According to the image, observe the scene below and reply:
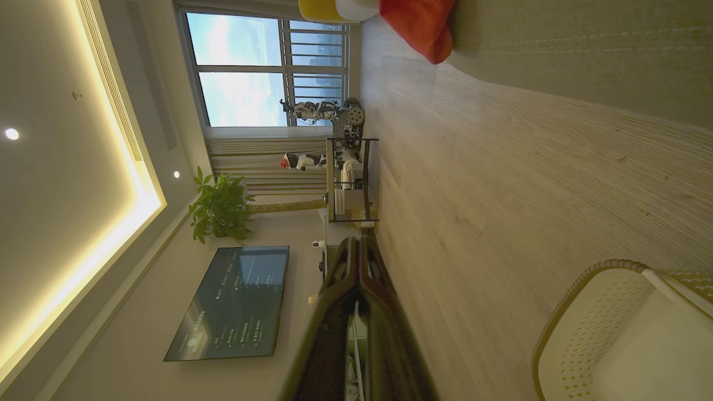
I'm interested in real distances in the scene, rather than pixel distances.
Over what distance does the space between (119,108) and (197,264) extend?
182.6cm

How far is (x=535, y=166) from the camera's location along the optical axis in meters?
0.648

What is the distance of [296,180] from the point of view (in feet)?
13.022

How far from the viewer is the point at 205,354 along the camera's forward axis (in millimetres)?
2041

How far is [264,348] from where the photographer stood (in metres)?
2.040

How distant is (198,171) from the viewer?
157.01 inches

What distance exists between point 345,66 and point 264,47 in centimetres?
104.0

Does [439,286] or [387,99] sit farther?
[387,99]

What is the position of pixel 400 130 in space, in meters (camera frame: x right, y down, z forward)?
(0.287, -0.455, 1.786)

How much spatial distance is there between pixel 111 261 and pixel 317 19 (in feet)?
9.839

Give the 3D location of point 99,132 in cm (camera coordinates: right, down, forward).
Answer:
(-256.9, -69.8, 272.0)

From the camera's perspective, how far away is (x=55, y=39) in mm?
2229

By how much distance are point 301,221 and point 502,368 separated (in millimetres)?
2799

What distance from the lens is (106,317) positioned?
7.781 ft

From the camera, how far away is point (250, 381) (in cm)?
190.5

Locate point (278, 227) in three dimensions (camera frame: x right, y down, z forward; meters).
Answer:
(-0.914, 0.314, 3.309)

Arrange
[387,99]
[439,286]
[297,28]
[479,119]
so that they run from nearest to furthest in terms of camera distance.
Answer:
[479,119] → [439,286] → [387,99] → [297,28]

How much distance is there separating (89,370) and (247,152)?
8.861 ft

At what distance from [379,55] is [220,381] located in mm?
2772

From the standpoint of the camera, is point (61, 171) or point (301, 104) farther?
point (301, 104)

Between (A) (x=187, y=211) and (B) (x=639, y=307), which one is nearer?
(B) (x=639, y=307)

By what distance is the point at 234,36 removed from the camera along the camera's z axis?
3400 millimetres

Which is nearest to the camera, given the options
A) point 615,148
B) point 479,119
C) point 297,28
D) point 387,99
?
point 615,148
